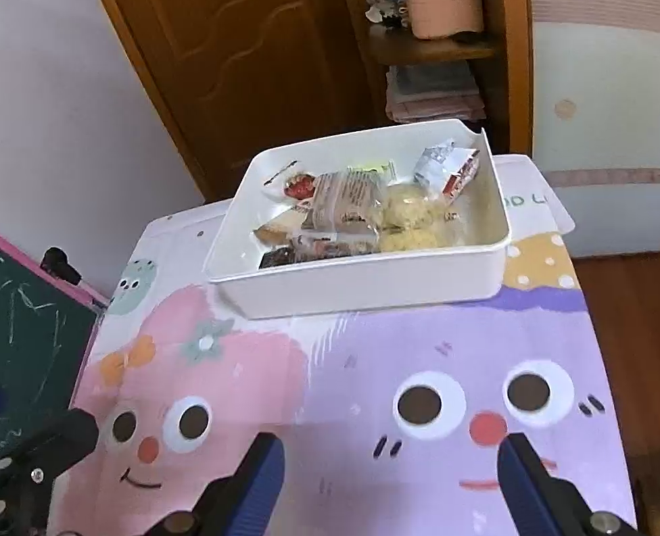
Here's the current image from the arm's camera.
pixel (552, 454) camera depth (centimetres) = 28
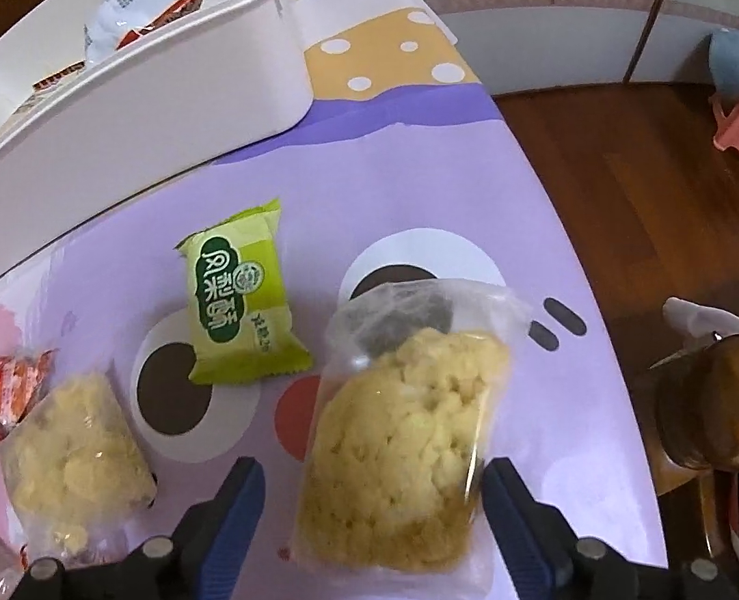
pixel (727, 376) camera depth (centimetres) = 23
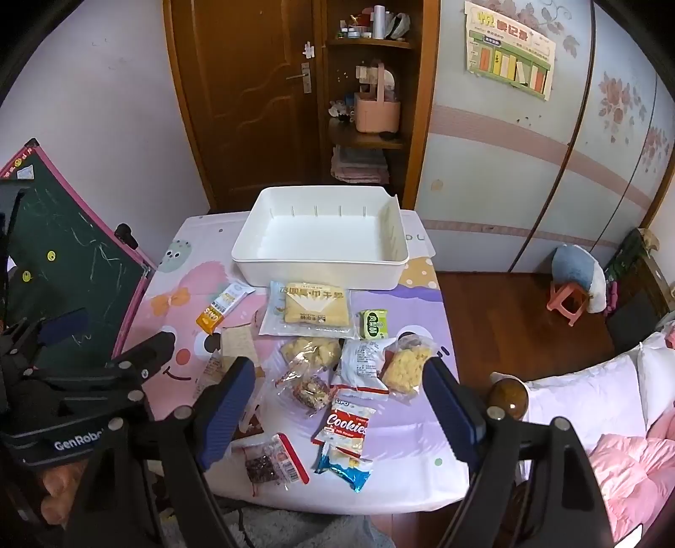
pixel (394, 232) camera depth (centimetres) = 54
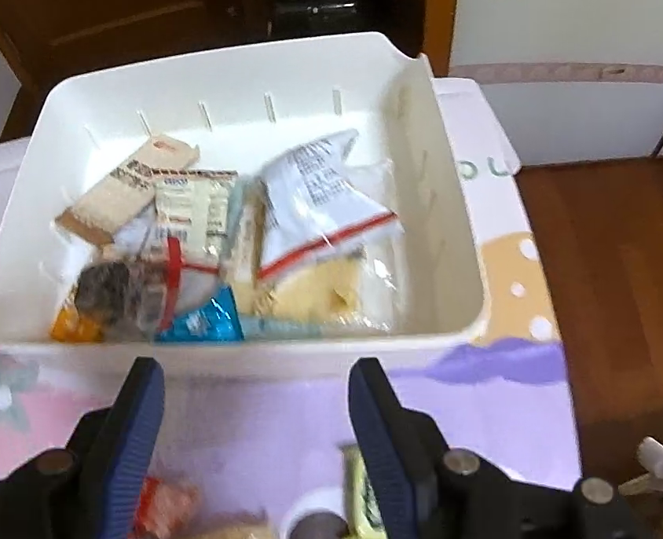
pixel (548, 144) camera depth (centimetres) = 111
